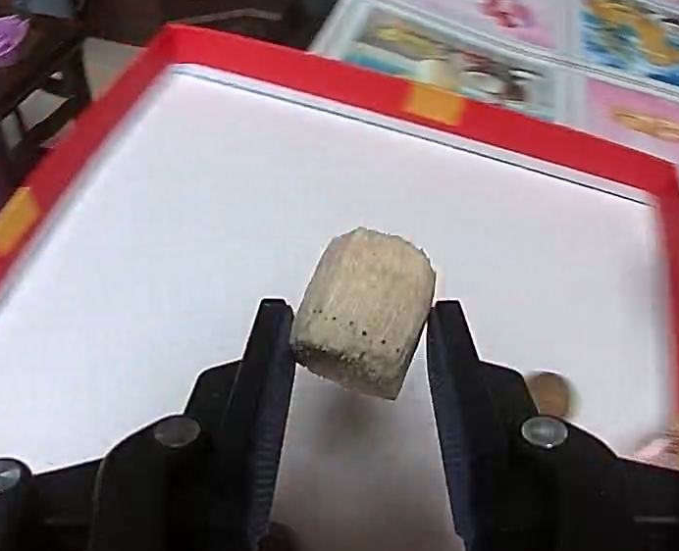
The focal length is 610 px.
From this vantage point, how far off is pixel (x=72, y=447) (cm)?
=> The camera is 17.7cm from pixel (x=72, y=447).
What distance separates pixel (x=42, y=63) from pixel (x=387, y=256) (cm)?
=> Roughly 77.9cm.
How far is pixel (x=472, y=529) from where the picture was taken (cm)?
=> Around 7.5cm.
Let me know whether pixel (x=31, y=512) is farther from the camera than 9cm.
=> No
